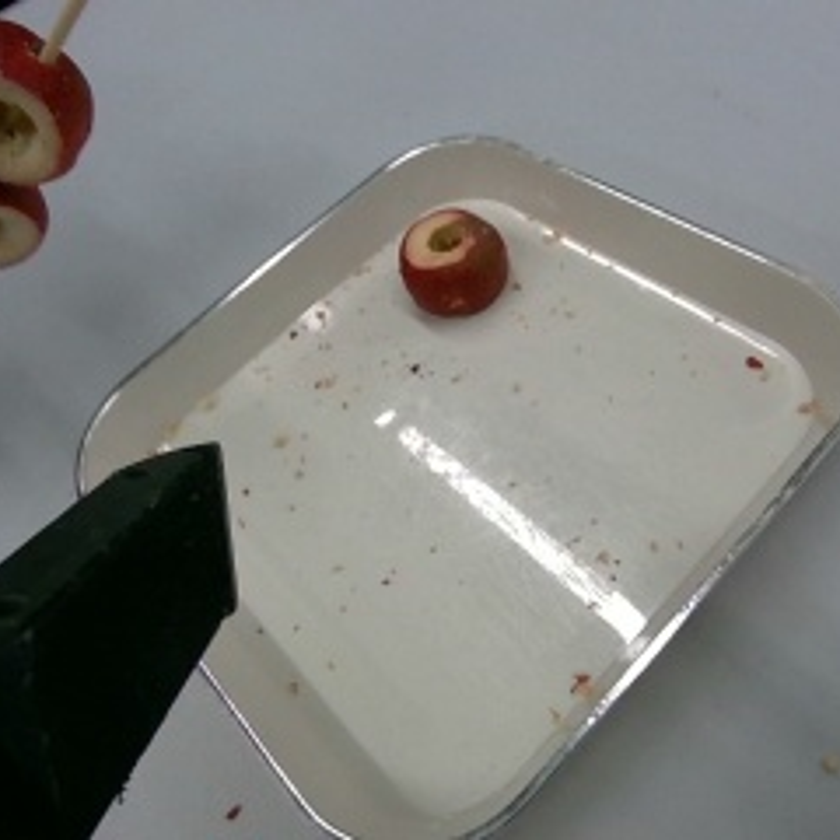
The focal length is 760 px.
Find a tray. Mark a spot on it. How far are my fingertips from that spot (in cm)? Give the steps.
Where the fingertips would meet: at (558, 477), depth ≈ 11.2 cm
Tray: at (512, 470), depth ≈ 17.9 cm
Forward = object depth − fingertip depth = 17.9 − 11.2 = 6.7 cm
Right of the fingertips ≈ -0.5 cm
Down from the fingertips ≈ 0.3 cm
Distance = √(forward² + right² + down²) = √(6.7² + (-0.5)² + 0.3²) = 6.7 cm
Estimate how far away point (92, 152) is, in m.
0.312
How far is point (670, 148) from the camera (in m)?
0.230
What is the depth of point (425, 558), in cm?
17.2
